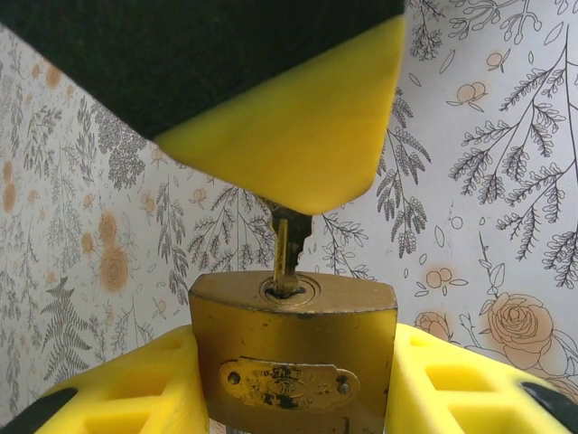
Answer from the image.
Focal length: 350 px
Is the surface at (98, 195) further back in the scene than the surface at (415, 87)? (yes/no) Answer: Yes
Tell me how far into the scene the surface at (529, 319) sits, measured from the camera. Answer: Roughly 16.3 centimeters
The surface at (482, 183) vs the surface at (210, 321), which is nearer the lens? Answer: The surface at (210, 321)
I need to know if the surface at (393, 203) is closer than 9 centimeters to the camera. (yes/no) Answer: No
